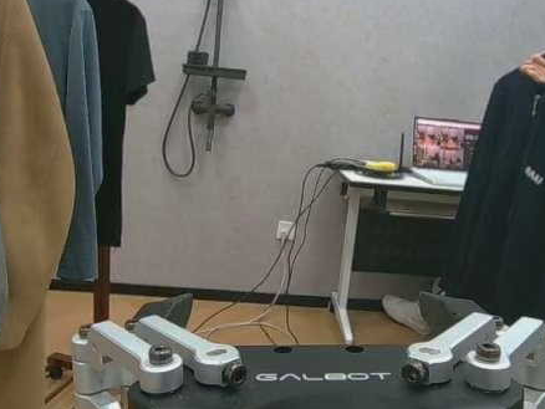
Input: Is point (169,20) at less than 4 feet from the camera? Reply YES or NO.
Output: NO
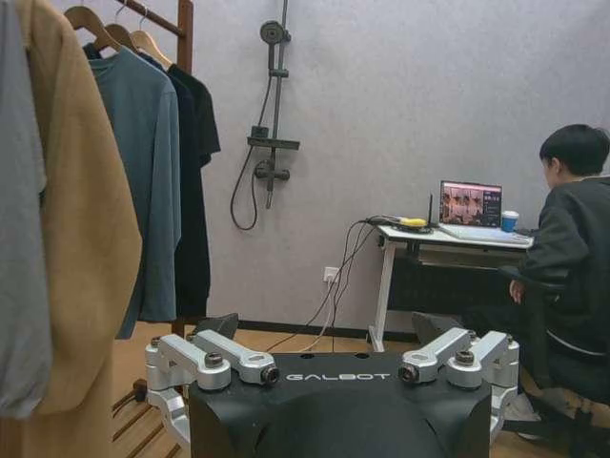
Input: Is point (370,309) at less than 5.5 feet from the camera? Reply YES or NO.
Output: NO
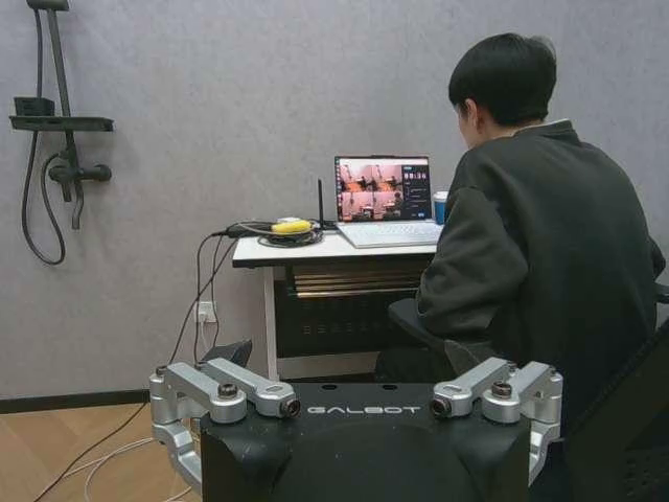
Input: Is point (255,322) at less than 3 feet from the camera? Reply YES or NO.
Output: NO
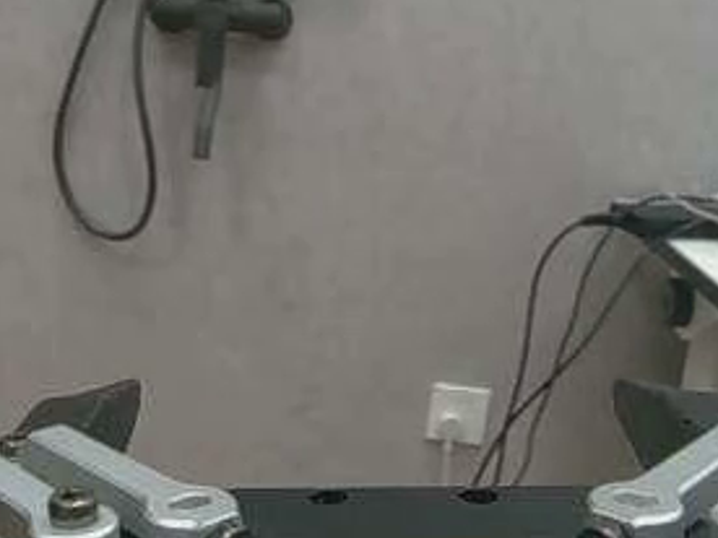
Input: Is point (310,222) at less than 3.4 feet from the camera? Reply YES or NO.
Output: NO
